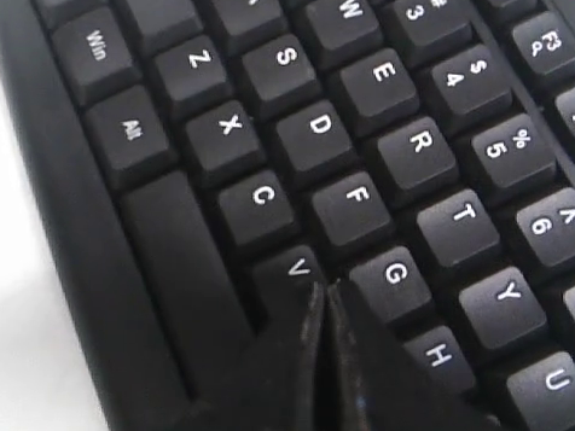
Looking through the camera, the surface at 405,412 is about 7 cm away.
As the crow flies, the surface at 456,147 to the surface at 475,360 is 5 cm.
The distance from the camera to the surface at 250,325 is 13 cm.
